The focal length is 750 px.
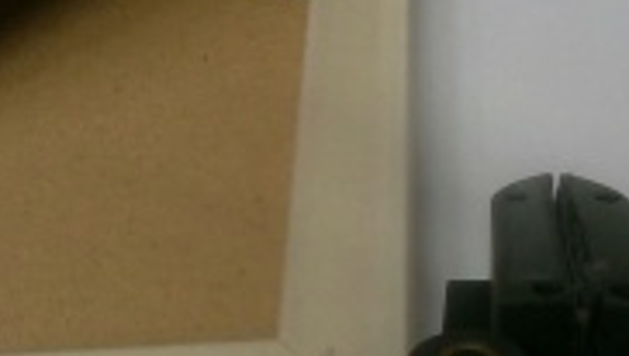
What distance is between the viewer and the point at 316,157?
17.4 centimetres

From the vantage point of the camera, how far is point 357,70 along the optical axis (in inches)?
7.27

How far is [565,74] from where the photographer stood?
17.6 cm

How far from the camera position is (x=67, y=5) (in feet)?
0.710

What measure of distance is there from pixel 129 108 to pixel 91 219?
30 millimetres

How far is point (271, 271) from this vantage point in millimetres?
161

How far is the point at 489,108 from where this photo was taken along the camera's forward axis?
176 millimetres

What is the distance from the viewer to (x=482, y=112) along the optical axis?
17.5 centimetres

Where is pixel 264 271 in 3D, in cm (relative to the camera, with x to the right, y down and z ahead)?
(-0.9, 1.9, 16.1)

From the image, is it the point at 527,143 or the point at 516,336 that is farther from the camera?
the point at 527,143

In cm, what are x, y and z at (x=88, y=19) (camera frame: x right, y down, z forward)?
(-5.6, -4.1, 21.2)

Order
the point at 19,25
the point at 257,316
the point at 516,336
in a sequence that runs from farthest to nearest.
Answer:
the point at 19,25 → the point at 257,316 → the point at 516,336

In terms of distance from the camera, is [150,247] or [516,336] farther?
[150,247]

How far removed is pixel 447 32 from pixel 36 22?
0.348ft

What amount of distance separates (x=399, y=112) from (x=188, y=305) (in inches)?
2.46

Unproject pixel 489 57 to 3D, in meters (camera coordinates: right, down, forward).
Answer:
(0.043, -0.030, 0.184)

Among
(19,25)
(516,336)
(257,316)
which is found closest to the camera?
(516,336)

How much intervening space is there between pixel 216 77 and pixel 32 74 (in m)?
0.046

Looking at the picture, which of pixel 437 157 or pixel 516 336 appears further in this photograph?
pixel 437 157

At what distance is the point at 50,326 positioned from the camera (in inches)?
6.46

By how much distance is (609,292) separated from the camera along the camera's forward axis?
0.247 ft

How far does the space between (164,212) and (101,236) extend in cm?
1.4

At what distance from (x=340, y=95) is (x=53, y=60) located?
0.074 meters
